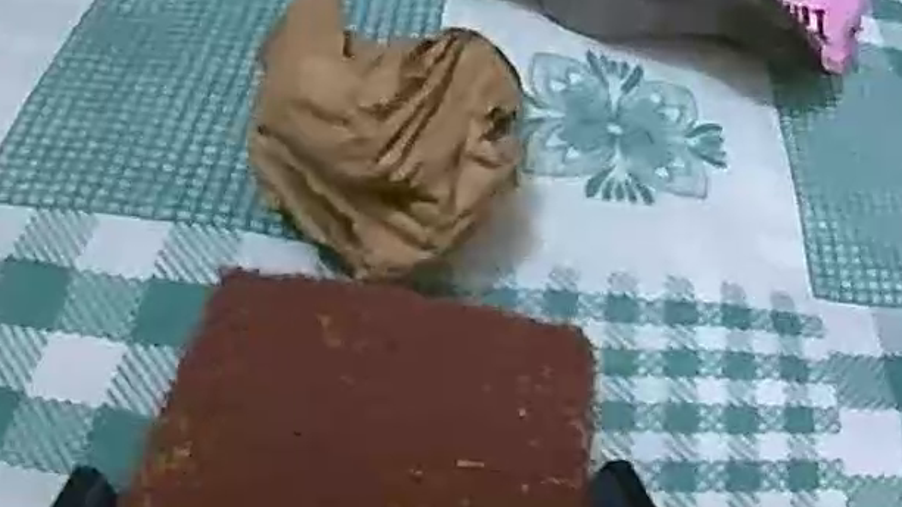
Find a crumpled brown paper and give the pixel. Answer: x=386, y=147
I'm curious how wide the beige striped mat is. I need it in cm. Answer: I don't see any beige striped mat in this image.
